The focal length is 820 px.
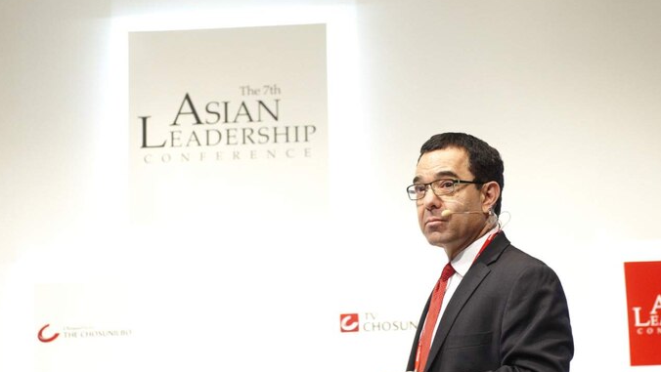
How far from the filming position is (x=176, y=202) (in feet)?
12.4

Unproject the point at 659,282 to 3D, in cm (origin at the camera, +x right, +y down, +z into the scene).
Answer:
(145, 43, 365)

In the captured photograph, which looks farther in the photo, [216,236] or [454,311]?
[216,236]

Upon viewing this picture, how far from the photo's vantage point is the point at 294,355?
367cm

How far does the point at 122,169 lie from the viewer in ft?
12.8

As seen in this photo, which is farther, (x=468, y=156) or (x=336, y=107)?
(x=336, y=107)

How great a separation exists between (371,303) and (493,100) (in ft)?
3.63

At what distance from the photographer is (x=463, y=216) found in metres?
2.26

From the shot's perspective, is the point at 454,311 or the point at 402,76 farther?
the point at 402,76

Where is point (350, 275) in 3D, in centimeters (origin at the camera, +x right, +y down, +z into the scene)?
(9, 40, 369)

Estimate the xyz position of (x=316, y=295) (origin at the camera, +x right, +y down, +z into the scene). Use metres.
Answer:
(-0.06, 0.49, 3.70)

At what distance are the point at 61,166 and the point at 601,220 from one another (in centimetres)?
253

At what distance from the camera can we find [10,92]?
3963 mm

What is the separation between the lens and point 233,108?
3856 millimetres

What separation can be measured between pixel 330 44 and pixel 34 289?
5.84 feet

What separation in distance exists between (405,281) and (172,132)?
1275mm

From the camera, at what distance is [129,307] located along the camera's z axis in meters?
3.72

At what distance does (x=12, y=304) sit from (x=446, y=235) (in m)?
2.44

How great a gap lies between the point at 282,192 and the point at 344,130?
0.42 m

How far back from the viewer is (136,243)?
3.80 m

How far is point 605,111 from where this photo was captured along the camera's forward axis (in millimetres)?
3833
